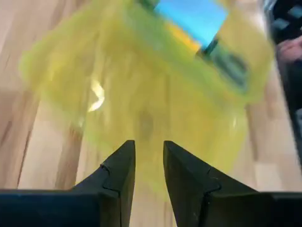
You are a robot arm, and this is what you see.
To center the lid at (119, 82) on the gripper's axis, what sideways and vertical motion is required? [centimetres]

That's 2.7 cm to the left and 1.2 cm up.

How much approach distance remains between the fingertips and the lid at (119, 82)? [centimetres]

The lid at (119, 82): 13.0 cm.

